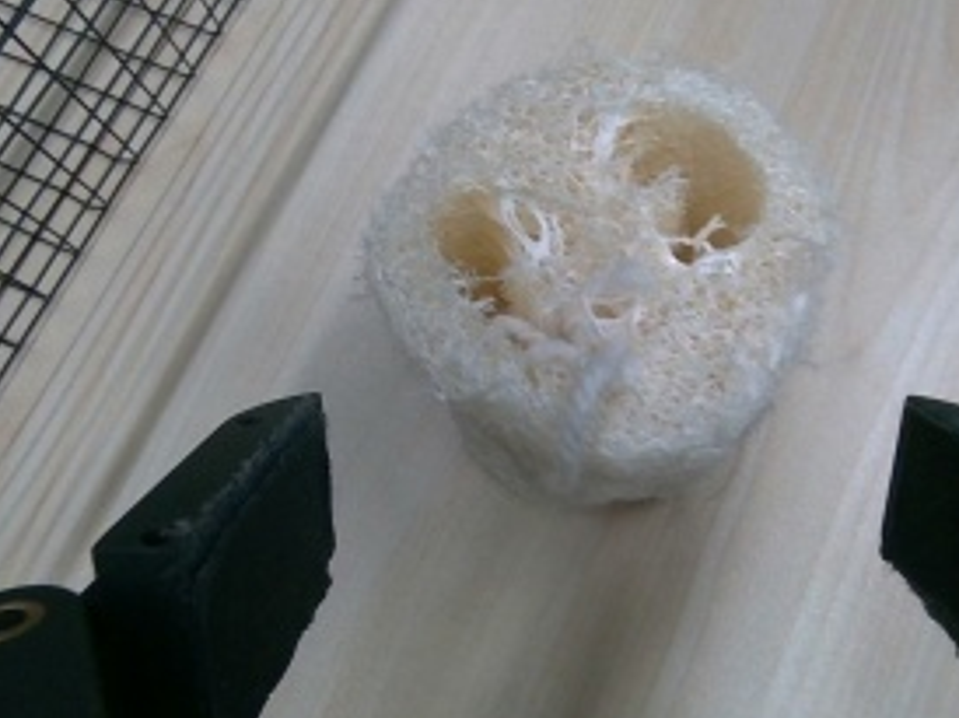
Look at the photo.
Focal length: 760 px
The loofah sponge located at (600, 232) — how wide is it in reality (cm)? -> 5.8
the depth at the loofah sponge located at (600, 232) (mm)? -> 99
